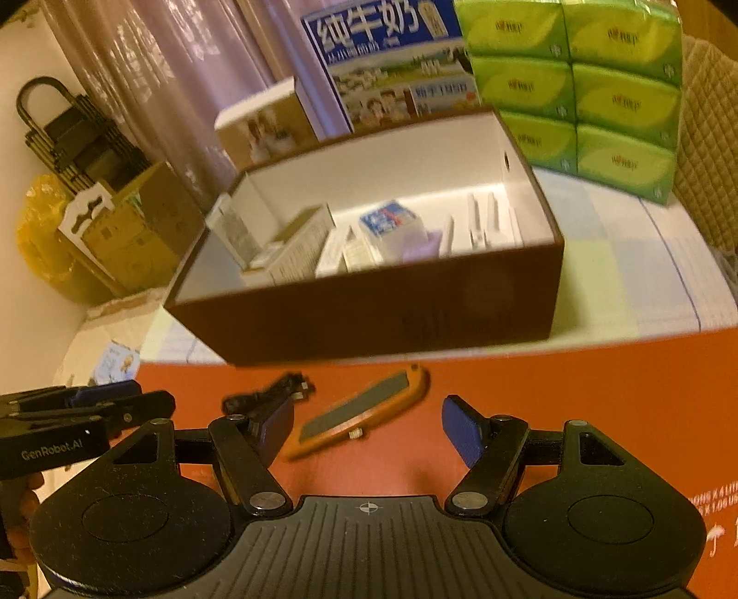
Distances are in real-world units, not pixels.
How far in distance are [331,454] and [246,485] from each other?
236mm

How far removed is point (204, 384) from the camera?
38.1 centimetres

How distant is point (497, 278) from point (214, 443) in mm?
193

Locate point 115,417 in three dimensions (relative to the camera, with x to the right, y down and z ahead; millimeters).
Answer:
(-142, 55, 149)

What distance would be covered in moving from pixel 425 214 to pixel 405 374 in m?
0.23

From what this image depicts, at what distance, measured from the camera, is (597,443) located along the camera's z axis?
0.234 ft

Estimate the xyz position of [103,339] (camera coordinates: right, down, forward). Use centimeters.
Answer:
(-106.0, 7.9, 107.7)

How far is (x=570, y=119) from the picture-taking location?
30.8 cm

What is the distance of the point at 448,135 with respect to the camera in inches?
14.17

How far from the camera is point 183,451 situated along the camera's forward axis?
0.258 feet

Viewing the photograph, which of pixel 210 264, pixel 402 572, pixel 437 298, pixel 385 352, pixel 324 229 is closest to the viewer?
pixel 402 572

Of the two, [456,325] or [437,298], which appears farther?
[456,325]

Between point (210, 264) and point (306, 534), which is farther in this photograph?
point (210, 264)

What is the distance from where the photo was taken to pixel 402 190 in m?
0.44

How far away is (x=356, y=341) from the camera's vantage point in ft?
0.99

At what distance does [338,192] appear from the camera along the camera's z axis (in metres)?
0.45

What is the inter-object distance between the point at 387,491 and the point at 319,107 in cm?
140.8

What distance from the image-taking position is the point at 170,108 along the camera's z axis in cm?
122.3

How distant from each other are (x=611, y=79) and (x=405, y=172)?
0.942 feet

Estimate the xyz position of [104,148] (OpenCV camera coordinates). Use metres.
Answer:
(-1.403, -0.909, 1.262)

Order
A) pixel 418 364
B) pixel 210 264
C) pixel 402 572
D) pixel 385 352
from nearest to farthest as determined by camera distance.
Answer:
1. pixel 402 572
2. pixel 418 364
3. pixel 385 352
4. pixel 210 264

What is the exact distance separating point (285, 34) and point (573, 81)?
3.991 ft

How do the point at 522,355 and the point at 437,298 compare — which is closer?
the point at 437,298
